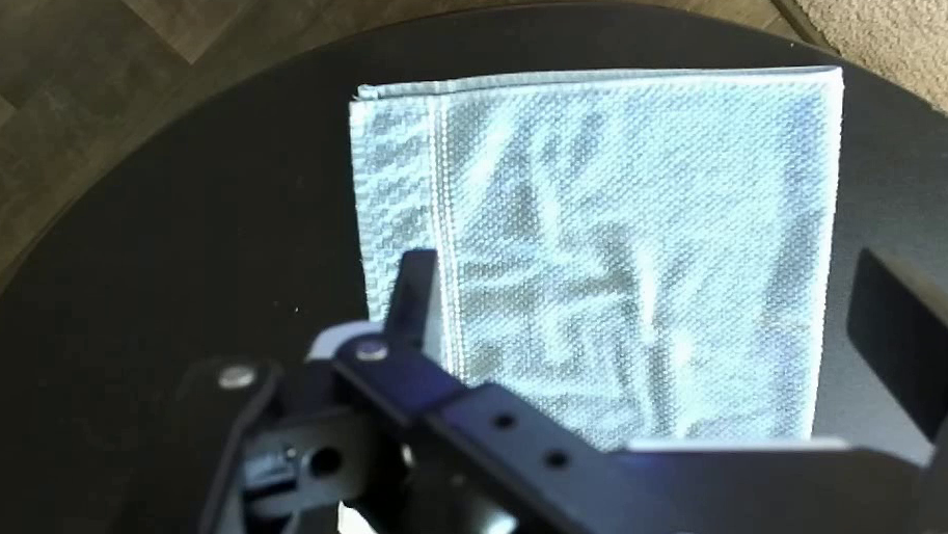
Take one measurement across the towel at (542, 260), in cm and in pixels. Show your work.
True size ≈ 33.6 cm
Endpoints: (362, 263), (828, 256)
Size in the image = √((828 - 362)² + (263 - 256)²) = 466 px
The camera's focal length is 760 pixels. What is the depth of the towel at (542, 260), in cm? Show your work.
Depth = focal length · true size / size in the image = 760 · 33.6 / 466 = 54.8 cm
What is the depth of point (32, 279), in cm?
55.6
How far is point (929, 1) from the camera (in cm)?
124.4
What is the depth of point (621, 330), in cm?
56.5
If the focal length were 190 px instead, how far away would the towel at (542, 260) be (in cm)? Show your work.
Depth = focal length · true size / size in the image = 190 · 33.6 / 466 = 13.7 cm
